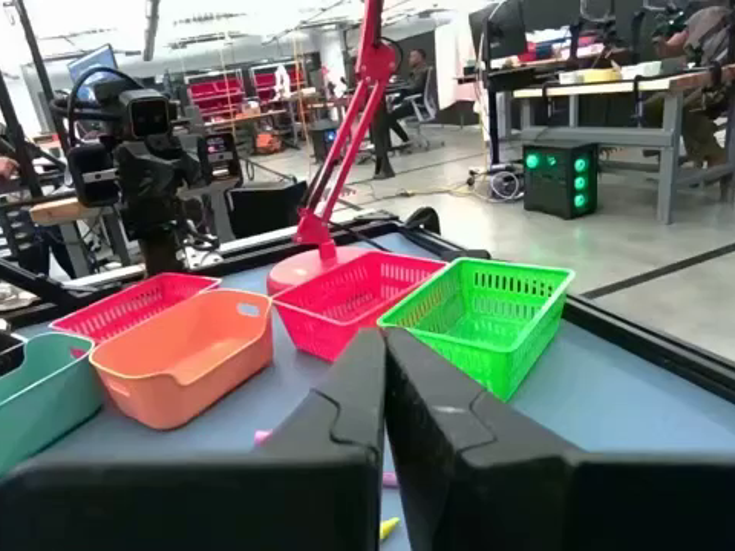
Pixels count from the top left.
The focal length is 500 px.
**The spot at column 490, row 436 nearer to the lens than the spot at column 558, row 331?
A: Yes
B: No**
A

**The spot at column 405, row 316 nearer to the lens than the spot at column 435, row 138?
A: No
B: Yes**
B

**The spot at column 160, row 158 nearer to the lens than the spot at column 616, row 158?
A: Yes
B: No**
A

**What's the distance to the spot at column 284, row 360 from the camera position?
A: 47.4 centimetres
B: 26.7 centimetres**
A

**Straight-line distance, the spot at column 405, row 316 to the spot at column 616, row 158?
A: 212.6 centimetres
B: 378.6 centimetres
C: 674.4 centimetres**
B

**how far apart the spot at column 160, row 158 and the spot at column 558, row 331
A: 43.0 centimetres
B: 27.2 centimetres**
A

